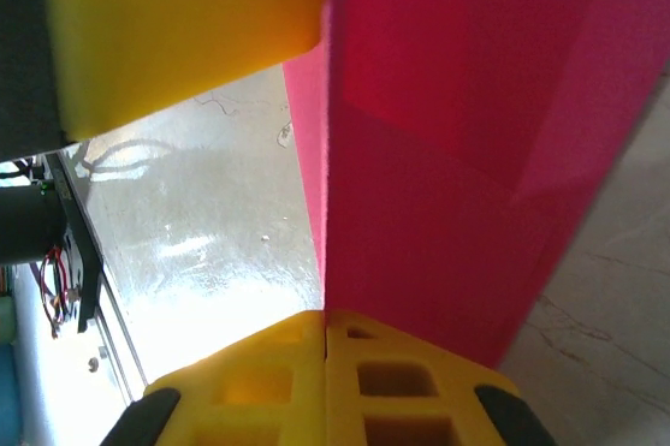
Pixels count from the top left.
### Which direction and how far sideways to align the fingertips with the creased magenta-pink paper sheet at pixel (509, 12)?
Right by 3.1 cm.

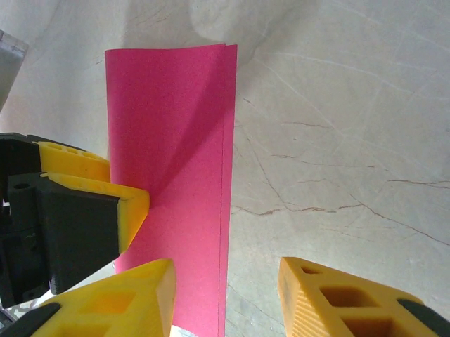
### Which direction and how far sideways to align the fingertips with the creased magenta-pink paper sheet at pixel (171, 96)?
Left by 3.4 cm.

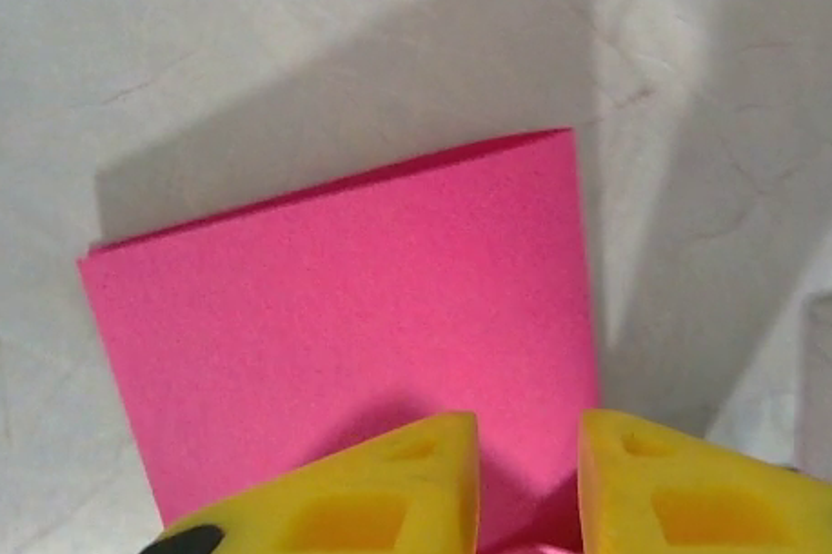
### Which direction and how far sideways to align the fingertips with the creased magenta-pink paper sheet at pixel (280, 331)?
Left by 4.5 cm.

